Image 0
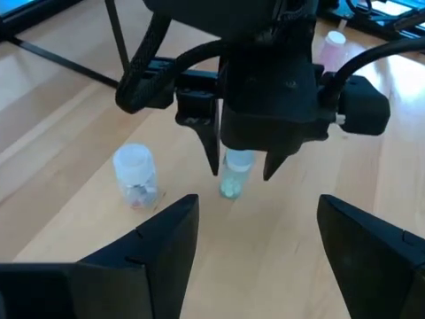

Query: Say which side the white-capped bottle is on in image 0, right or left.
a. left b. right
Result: a. left
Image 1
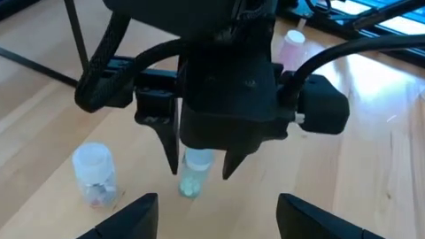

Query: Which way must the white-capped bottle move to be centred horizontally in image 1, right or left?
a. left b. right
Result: b. right
